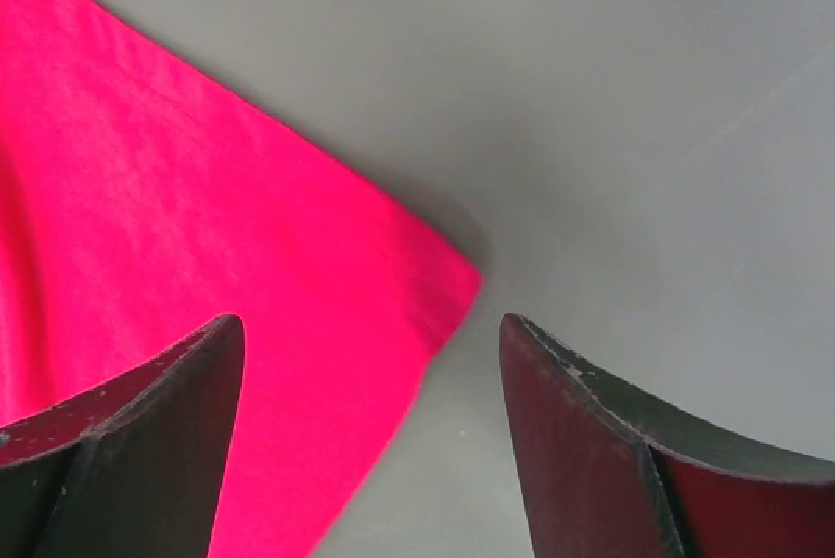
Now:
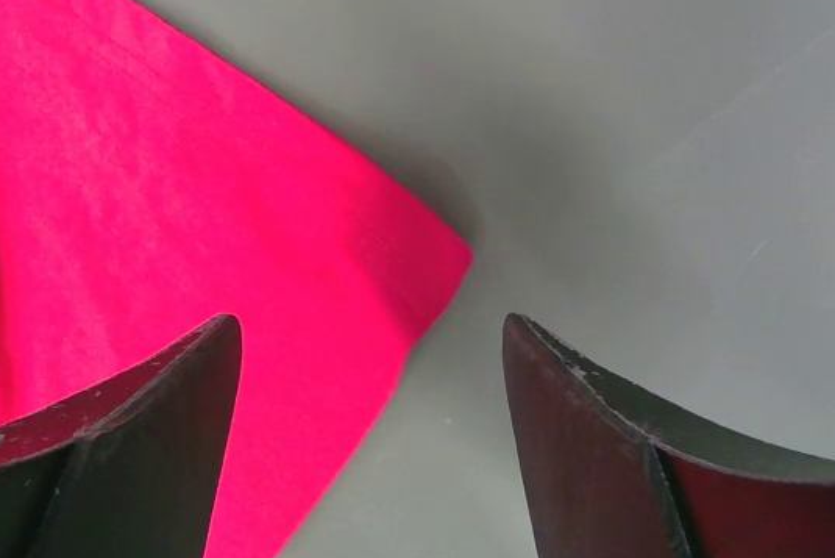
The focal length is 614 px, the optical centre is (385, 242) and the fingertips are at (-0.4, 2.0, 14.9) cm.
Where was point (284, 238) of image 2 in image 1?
[309, 266]
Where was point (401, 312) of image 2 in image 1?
[417, 332]
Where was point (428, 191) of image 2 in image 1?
[440, 222]
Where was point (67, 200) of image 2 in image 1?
[109, 234]
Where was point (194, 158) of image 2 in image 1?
[227, 195]
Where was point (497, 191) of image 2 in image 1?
[503, 221]
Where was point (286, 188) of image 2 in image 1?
[311, 220]
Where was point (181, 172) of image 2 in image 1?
[216, 207]
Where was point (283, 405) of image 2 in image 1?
[308, 421]
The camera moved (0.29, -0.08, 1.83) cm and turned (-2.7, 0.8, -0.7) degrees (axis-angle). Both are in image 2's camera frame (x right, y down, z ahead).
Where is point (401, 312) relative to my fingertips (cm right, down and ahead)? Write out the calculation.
In image 1: (417, 332)
Lens distortion: small
With the camera's turn undone = (417, 332) rotated by (2.7, -0.8, 0.7) degrees = (407, 303)
Shift in y = 303 - 312 = -9 px, too small to triangulate
Estimated depth ≈ 18.2 cm
Right of the camera = (x - centre x) × depth / focal length = (401 - 385) × 18.2 / 614 = 0.5 cm
Down from the camera = (y - centre y) × depth / focal length = (312 - 242) × 18.2 / 614 = 2.1 cm
Offset = (right, down, depth) - fingertips = (0.5, 2.1, 18.2) - (-0.4, 2.0, 14.9) = (0.9, 0.1, 3.3) cm
Between the fingers? no
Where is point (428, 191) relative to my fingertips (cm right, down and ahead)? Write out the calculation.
In image 1: (440, 222)
Lens distortion: small
With the camera's turn undone = (440, 222) rotated by (2.7, -0.8, 0.7) degrees = (432, 194)
Shift in x = 432 - 428 = 4 px, too small to triangulate
Estimated depth ≈ 17.6 cm
Right of the camera = (x - centre x) × depth / focal length = (428 - 385) × 17.6 / 614 = 1.2 cm
Down from the camera = (y - centre y) × depth / focal length = (191 - 242) × 17.6 / 614 = -1.5 cm
Offset = (right, down, depth) - fingertips = (1.2, -1.5, 17.6) - (-0.4, 2.0, 14.9) = (1.6, -3.5, 2.7) cm
Between the fingers? no
